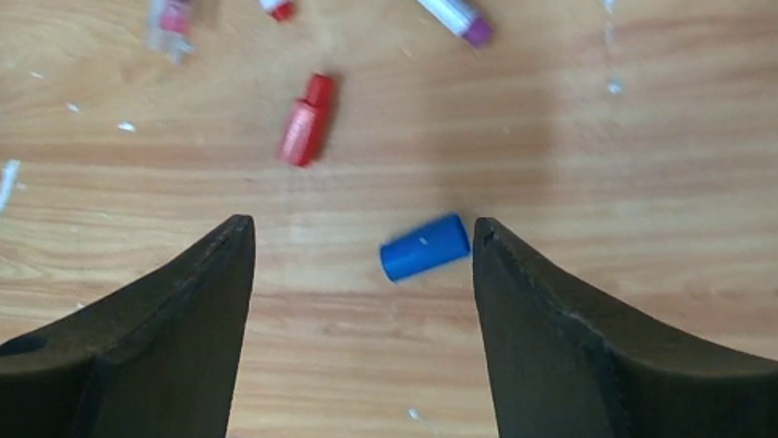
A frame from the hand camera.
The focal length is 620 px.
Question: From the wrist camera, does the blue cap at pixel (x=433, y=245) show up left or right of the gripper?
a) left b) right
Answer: b

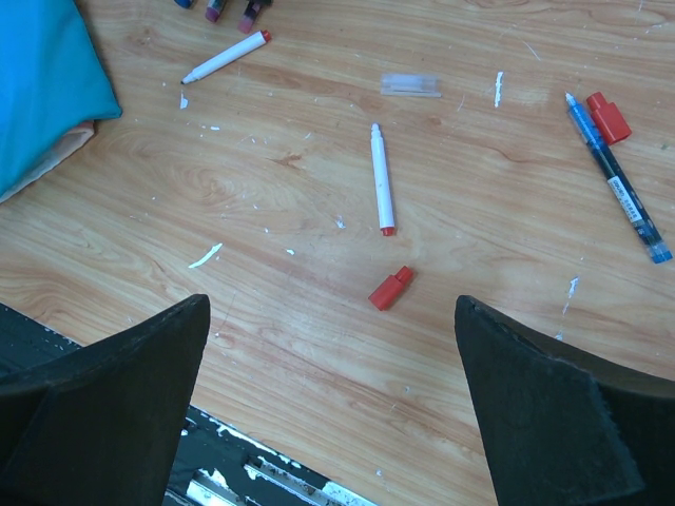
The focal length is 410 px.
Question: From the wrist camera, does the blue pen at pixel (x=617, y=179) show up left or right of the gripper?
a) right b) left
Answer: a

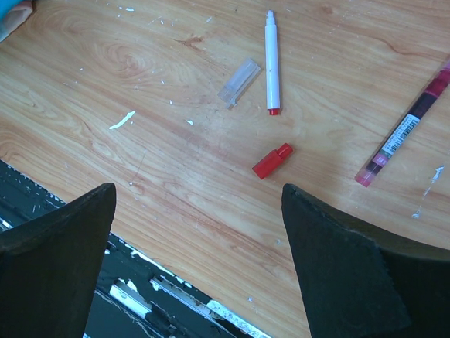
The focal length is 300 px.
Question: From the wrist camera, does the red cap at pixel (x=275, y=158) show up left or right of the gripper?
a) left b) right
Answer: b

